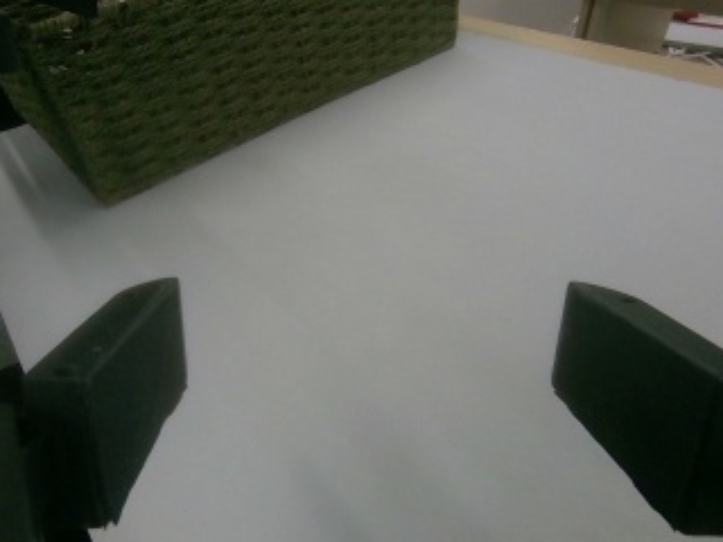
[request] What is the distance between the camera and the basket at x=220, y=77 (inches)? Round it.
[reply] Approximately 14 in.
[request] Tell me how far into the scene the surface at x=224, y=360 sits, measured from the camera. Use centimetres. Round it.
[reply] 23 cm or so.
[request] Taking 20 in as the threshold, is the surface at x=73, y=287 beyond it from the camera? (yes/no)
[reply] No.
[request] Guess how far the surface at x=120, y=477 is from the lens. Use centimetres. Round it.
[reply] Around 7 cm.
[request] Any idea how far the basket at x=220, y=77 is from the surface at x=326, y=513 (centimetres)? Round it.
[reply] Just about 30 cm.
